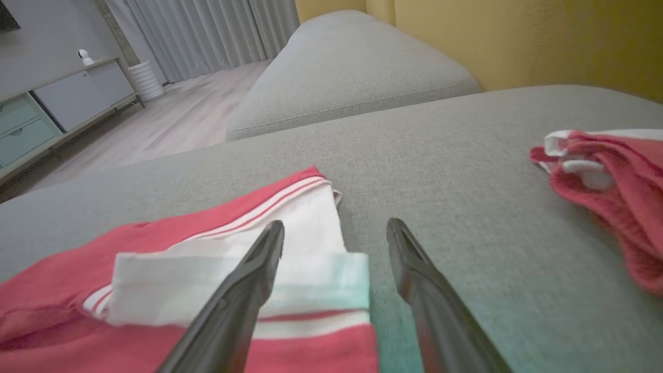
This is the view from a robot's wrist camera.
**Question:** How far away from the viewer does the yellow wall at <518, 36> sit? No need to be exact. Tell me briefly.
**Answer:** Looks like 41 cm.

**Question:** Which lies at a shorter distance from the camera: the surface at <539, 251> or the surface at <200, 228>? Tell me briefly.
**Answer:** Should be the surface at <539, 251>.

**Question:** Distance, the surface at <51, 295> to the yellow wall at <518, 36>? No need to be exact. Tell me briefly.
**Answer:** That's roughly 65 cm.

